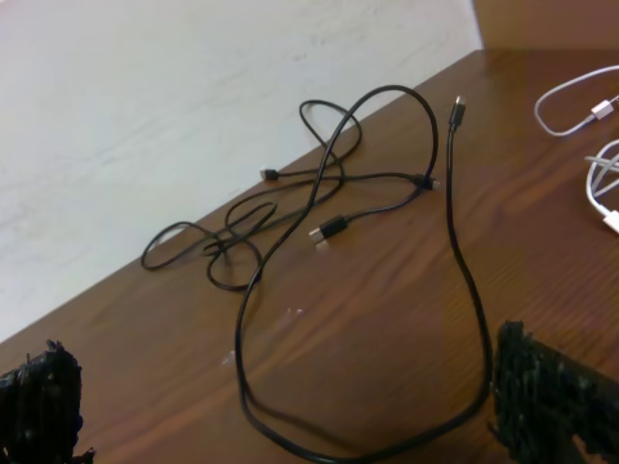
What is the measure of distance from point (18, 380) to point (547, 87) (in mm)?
566

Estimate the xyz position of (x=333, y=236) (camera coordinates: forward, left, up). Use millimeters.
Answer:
(439, -24, -5)

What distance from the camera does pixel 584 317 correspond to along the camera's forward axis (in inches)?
10.27

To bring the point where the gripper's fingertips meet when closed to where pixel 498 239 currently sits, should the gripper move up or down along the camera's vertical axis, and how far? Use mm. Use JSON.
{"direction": "up", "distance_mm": 29}

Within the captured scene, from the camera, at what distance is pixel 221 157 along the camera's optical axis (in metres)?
0.599

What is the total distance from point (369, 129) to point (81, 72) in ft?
1.284

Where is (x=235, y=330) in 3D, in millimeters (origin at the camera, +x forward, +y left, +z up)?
(384, 69, -91)

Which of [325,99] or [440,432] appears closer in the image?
[440,432]

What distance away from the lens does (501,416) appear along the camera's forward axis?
0.290ft

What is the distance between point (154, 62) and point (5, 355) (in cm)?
44.3

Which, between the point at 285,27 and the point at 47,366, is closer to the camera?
the point at 47,366

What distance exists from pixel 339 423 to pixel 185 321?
0.717 feet

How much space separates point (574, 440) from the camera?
0.068 metres

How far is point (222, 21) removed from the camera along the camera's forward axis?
0.533 meters

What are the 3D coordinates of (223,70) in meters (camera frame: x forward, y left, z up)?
(0.555, 0.117, 0.219)

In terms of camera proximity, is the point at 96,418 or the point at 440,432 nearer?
the point at 440,432

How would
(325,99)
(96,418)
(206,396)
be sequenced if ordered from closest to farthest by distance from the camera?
(206,396), (96,418), (325,99)

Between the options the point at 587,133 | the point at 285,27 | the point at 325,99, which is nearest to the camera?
the point at 587,133

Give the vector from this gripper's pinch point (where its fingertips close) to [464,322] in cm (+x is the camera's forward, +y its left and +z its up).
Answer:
(19.7, -11.2, -2.7)

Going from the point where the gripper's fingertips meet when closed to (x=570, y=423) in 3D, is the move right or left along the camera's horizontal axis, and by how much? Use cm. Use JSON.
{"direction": "right", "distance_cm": 5.0}

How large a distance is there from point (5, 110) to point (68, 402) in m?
0.534

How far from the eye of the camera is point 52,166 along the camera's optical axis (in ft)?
1.697

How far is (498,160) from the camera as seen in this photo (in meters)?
0.423

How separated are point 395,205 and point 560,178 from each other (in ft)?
0.465

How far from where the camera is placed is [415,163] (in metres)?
0.485

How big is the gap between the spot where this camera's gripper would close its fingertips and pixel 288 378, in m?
0.232

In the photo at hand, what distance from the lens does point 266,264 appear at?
449 mm
